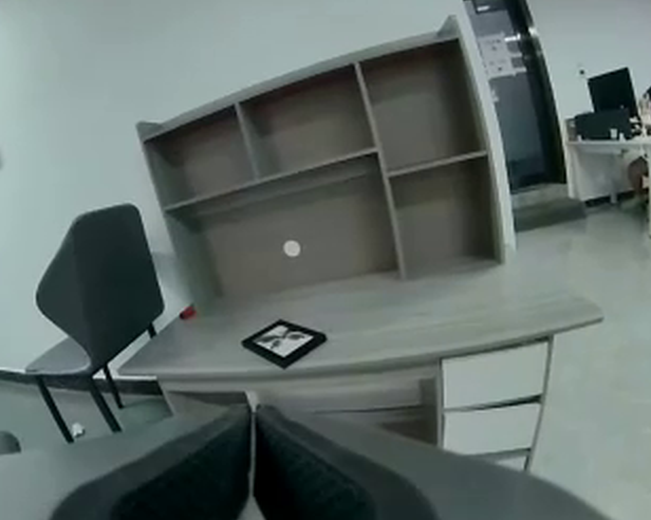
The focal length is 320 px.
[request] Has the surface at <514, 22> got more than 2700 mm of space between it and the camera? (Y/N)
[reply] N.
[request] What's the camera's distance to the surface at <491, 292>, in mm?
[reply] 677
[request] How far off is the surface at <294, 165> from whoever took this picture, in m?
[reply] 0.899
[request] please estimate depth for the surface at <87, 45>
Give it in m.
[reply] 0.821
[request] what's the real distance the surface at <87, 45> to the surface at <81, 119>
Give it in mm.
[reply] 288
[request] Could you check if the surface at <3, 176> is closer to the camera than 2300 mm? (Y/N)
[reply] Y.
